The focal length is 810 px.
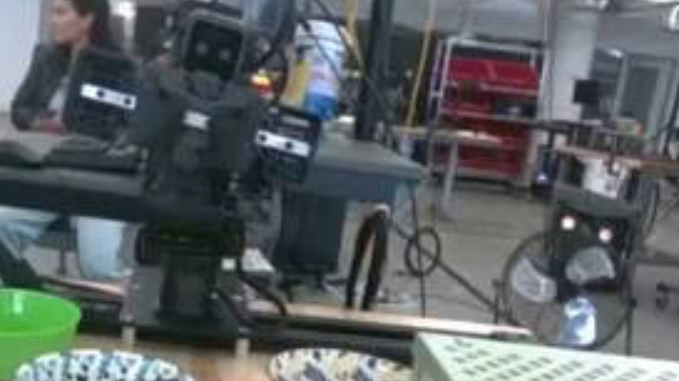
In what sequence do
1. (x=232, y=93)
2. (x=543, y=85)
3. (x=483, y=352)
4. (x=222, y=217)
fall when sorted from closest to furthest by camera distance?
(x=483, y=352) < (x=232, y=93) < (x=222, y=217) < (x=543, y=85)

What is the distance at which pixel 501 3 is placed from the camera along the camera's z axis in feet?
16.632

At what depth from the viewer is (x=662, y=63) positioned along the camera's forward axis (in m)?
5.118

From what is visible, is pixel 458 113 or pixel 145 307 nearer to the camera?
pixel 145 307

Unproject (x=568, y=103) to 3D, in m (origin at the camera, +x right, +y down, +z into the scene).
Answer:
(1.316, -0.496, 5.154)

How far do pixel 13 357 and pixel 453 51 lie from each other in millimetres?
4604

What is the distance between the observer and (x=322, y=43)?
178.2cm

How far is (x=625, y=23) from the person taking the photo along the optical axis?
5.099 meters

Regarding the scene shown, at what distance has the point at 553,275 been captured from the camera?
3.866m

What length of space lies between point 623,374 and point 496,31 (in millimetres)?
4850

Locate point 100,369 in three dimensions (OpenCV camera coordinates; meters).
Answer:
(-0.168, 0.126, 0.543)

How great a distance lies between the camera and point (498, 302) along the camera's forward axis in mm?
3842

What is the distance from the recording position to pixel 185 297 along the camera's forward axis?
748mm

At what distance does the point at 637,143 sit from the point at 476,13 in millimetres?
1184

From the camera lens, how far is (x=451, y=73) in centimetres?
501.4

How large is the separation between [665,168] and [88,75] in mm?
4613

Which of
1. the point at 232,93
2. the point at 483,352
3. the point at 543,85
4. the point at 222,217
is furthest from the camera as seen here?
the point at 543,85

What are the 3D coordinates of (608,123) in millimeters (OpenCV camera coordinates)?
(1521, -370, 5081)

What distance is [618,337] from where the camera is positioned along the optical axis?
3.932m

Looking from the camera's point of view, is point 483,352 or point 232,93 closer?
point 483,352

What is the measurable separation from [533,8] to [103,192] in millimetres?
4239

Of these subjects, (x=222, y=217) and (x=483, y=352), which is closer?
(x=483, y=352)

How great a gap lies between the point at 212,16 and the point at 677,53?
16.307 feet
